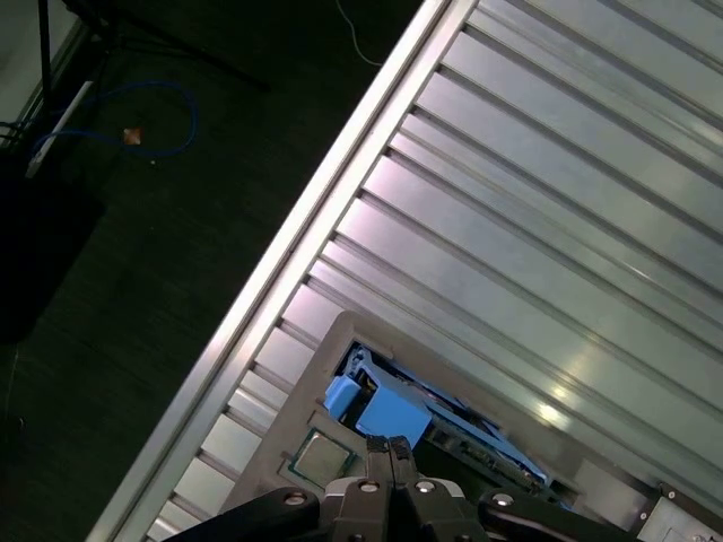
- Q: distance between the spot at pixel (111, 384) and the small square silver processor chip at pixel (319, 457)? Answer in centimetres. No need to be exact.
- That's roughly 104 cm.
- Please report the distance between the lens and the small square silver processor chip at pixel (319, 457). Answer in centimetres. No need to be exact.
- Around 32 cm.
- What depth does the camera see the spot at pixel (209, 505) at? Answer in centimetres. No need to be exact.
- It's about 34 cm away.
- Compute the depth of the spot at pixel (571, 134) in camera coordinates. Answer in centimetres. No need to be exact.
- Approximately 35 cm.
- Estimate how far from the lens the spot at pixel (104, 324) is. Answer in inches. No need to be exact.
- It's 45 in away.
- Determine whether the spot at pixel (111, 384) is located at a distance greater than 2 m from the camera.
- No
